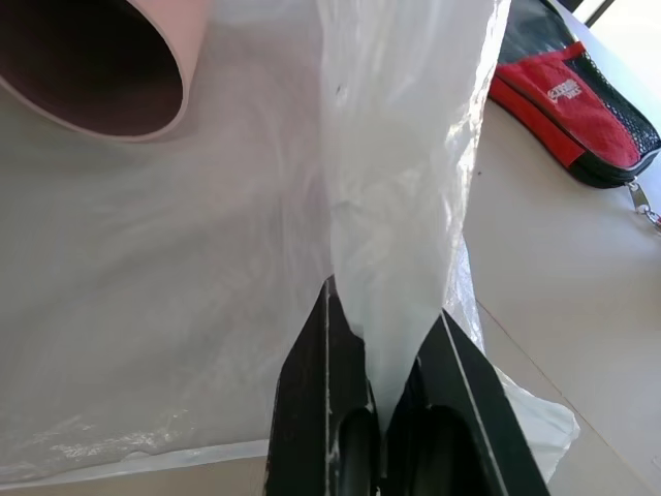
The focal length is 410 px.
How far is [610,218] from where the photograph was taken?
0.300 metres

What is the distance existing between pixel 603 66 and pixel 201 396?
1.546 ft

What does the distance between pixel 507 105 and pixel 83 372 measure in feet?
1.063

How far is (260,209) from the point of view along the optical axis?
0.651 feet

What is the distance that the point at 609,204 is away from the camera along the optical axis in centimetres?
30.9

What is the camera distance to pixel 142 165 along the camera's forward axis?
0.189 meters

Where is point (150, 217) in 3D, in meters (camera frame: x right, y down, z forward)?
(-0.076, -0.013, 0.178)

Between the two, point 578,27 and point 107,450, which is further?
point 578,27

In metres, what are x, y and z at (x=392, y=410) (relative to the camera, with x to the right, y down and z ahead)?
(0.010, 0.024, 0.061)

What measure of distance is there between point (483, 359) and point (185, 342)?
12.4 centimetres

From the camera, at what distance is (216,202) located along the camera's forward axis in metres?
0.193

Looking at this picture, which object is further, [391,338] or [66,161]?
[66,161]

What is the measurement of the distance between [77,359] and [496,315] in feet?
0.640

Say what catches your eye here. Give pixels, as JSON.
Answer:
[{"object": "beige mug", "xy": [98, 62]}]

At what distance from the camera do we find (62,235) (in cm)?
16.3

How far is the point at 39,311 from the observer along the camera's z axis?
0.147 m

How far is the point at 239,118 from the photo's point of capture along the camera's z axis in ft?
0.729

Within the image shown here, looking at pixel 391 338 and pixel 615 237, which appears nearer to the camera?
pixel 391 338
